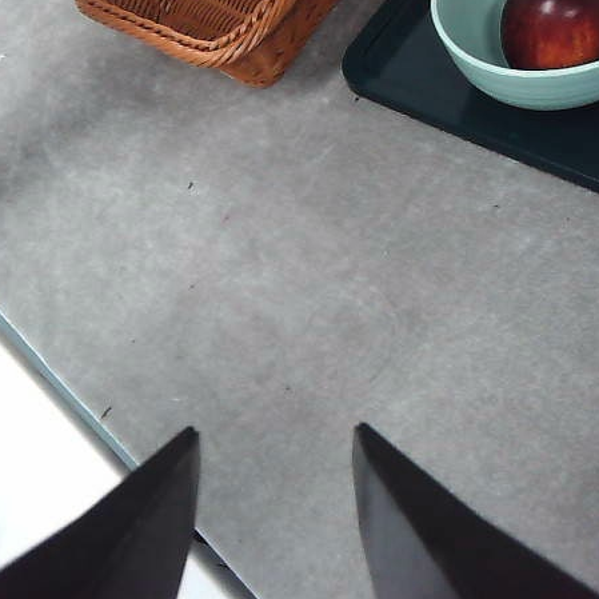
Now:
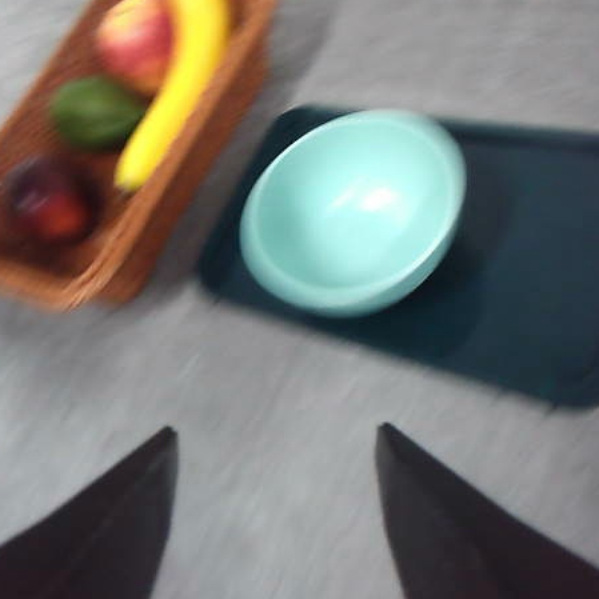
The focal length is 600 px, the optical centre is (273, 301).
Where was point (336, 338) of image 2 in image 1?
[494, 144]
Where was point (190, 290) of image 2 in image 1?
[331, 84]
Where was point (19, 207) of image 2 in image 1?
out of view
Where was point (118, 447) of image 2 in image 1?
[236, 222]
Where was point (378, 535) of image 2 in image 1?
[496, 342]
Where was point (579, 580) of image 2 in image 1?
on the gripper
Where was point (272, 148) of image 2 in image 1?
out of view
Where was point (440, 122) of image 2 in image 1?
out of view
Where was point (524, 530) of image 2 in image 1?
on the gripper
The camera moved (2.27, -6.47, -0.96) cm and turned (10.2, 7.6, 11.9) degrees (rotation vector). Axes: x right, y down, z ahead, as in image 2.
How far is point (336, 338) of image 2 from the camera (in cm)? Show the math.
Match in image 1: (494, 144)
Lens distortion: small
Without the rotation = (494, 144) rotated by (-10.2, -7.6, -11.9) degrees = (378, 226)
Shift in y = 226 − 338 = -112 px
Pixels from centre = 226 − 301 = -75 px
Depth = (focal length × move down − pixels from centre × move ahead) ÷ shift = (600 × (-6.47) − (-75) × (-0.96)) ÷ (-112) = (-3882 − 72) ÷ (-112) = -3954 ÷ (-112) = 35.3 cm
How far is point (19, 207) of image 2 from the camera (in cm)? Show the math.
Match in image 1: out of view, so can't triangulate
Depth by eye ≈ 43.5 cm
